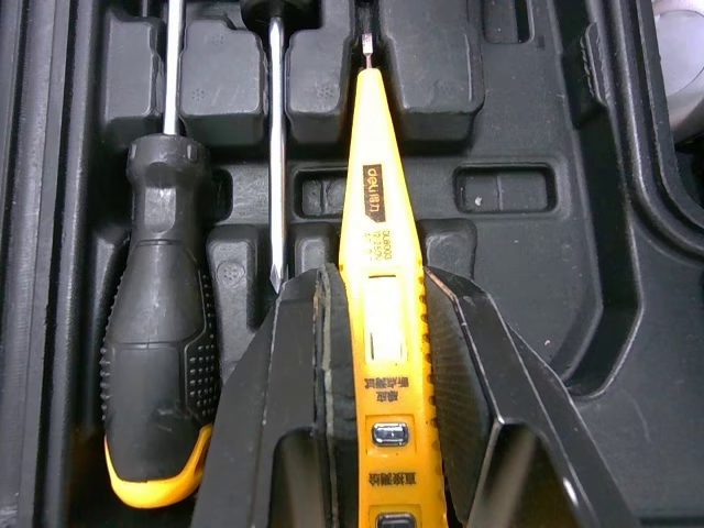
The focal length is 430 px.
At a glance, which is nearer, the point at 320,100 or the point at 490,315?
the point at 490,315

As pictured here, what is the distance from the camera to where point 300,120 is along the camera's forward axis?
0.333ft

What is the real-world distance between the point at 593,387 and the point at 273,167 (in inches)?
3.58

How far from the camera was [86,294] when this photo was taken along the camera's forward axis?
0.09m

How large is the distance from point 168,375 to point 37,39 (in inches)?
3.39

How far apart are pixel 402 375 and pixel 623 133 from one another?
0.260ft

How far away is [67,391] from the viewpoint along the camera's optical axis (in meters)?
0.09

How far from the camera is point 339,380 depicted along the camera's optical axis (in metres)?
0.06

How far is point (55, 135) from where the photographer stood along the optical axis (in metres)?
0.10

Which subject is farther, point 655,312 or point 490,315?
point 655,312

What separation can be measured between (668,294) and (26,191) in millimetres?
149

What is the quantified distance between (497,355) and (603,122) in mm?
77

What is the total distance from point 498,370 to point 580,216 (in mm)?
69

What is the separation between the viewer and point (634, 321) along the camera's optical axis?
9.9 cm

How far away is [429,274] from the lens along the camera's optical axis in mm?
89

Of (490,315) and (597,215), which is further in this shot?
(597,215)

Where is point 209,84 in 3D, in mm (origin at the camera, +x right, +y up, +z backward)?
(-33, 42, -100)

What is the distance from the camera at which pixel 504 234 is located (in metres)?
0.11

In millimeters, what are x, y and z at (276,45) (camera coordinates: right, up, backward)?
(-19, 54, -107)

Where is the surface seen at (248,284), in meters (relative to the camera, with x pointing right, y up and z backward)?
(-0.023, -0.005, -0.096)

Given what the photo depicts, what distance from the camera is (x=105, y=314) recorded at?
0.314 ft
